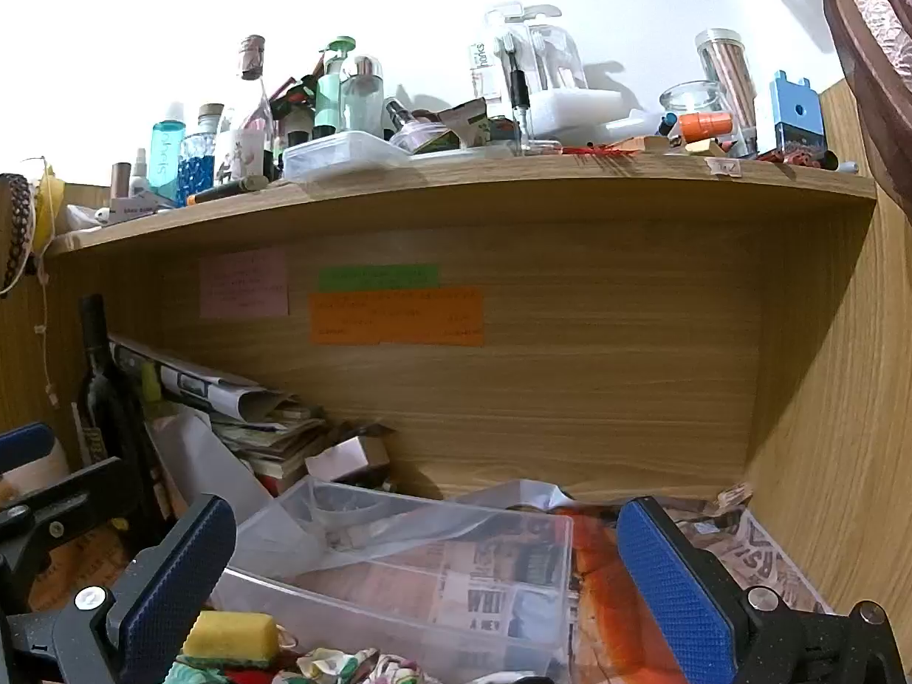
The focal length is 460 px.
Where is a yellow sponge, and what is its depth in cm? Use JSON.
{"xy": [242, 637], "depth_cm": 23.3}
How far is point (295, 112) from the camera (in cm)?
41.4
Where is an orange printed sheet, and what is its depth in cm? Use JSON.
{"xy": [419, 317], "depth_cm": 50.2}
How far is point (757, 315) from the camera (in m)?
0.395
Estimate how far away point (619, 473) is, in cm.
47.7
